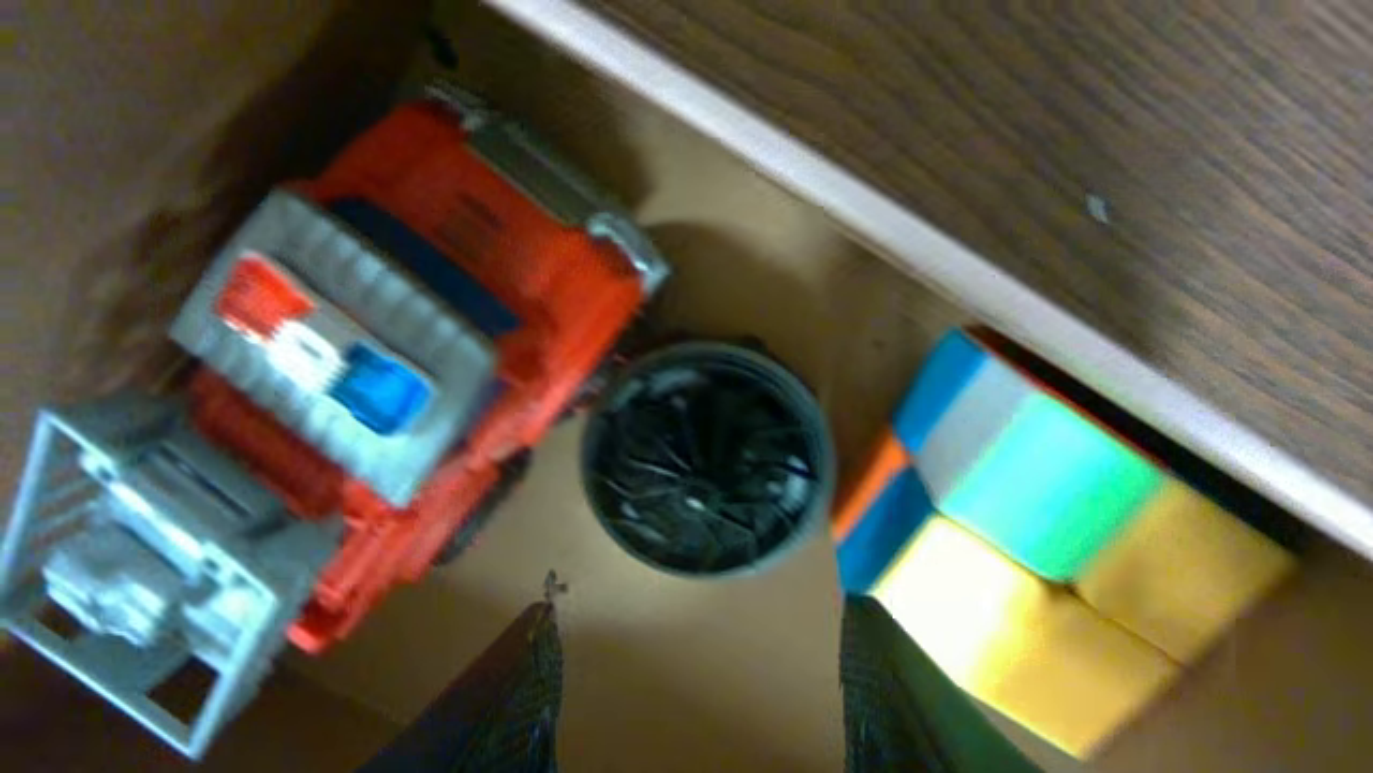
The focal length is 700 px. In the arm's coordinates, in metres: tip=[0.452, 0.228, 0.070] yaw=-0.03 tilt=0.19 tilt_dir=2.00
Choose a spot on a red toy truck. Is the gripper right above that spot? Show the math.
Red toy truck: at (367, 409)
Going straight down, the gripper lands at: (701, 494)
Gap right in the picture ≈ -0.044 m
Gap up in the picture ≈ 0.031 m
Picture right, in the arm's axes = (cos(yaw), sin(yaw)) = (cos(-0.03), sin(-0.03)) = (1.000, -0.030)
Picture up, in the arm's axes = (-sin(yaw), cos(yaw)) = (0.030, 1.000)
Move = gap right × picture right + gap up × picture up = -0.044 × (1.000, -0.030) + 0.031 × (0.030, 1.000) = (-0.043, 0.032) m
New position = tip + move = (0.452, 0.228) + (-0.043, 0.032) = (0.409, 0.260) m
Length of the move = √((-0.043)² + 0.032²) = 0.054 m
Lined up (within 0.02 m)? 0.054 ≥ 0.02, so no
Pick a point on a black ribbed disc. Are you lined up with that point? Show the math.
Black ribbed disc: at (706, 456)
Going straight down, the gripper lands at: (701, 494)
Gap right in the picture ≈ 0.001 m
Gap up in the picture ≈ 0.008 m
Picture right, in the arm's axes = (cos(yaw), sin(yaw)) = (cos(-0.03), sin(-0.03)) = (1.000, -0.030)
Picture up, in the arm's axes = (-sin(yaw), cos(yaw)) = (0.030, 1.000)
Move = gap right × picture right + gap up × picture up = 0.001 × (1.000, -0.030) + 0.008 × (0.030, 1.000) = (0.001, 0.008) m
New position = tip + move = (0.452, 0.228) + (0.001, 0.008) = (0.453, 0.236) m
Length of the move = √(0.001² + 0.008²) = 0.008 m
Lined up (within 0.02 m)? 0.008 < 0.02, so yes
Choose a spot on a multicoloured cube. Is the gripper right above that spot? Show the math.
Multicoloured cube: at (1052, 527)
Going straight down, the gripper lands at: (701, 494)
Gap right in the picture ≈ 0.057 m
Gap up in the picture ≈ 0.009 m, after correcting for the viewing angle (in raw pixels, the point is below the landing spot)
Picture right, in the arm's axes = (cos(yaw), sin(yaw)) = (cos(-0.03), sin(-0.03)) = (1.000, -0.030)
Picture up, in the arm's axes = (-sin(yaw), cos(yaw)) = (0.030, 1.000)
Move = gap right × picture right + gap up × picture up = 0.057 × (1.000, -0.030) + 0.009 × (0.030, 1.000) = (0.057, 0.007) m
New position = tip + move = (0.452, 0.228) + (0.057, 0.007) = (0.509, 0.235) m
Length of the move = √(0.057² + 0.007²) = 0.057 m
Lined up (within 0.02 m)? 0.057 ≥ 0.02, so no
